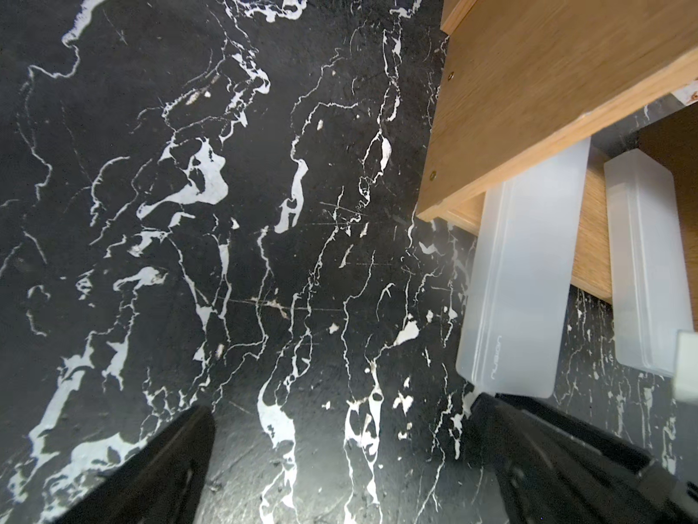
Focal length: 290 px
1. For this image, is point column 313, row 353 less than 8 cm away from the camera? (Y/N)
N.
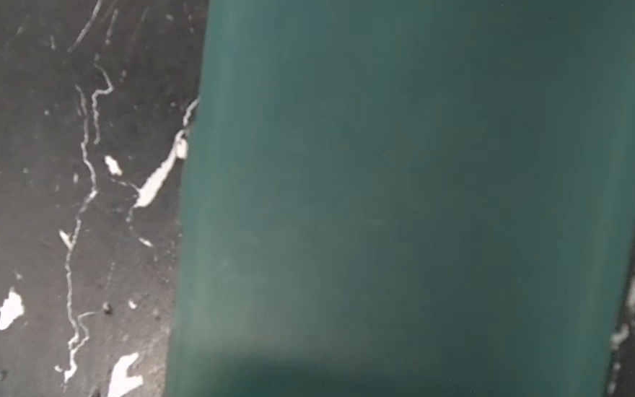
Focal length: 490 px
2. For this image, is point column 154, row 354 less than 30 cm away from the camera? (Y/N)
Y.
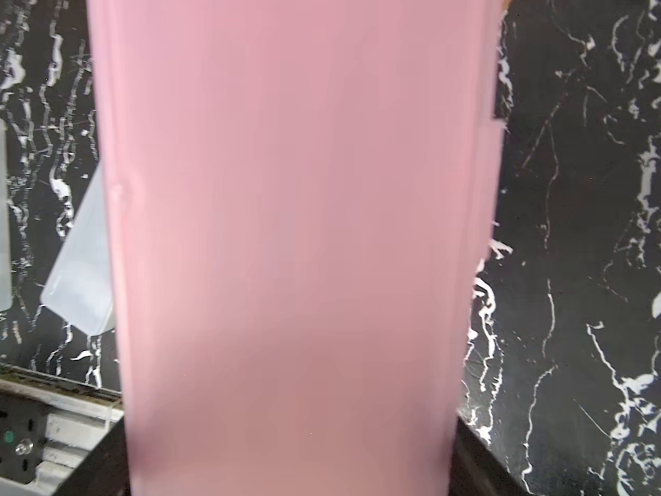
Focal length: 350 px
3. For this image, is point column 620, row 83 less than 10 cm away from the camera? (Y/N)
N.
